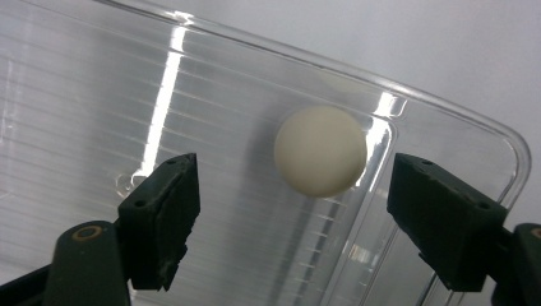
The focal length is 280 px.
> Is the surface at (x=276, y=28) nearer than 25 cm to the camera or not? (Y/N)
Y
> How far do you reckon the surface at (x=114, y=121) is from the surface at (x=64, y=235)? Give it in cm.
9.4
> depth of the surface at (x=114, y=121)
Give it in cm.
14.3
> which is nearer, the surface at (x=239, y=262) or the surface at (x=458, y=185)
surface at (x=458, y=185)
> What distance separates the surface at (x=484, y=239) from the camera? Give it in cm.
6.7
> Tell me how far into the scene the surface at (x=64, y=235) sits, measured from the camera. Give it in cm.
6.3
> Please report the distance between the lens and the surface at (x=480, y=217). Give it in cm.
6.6
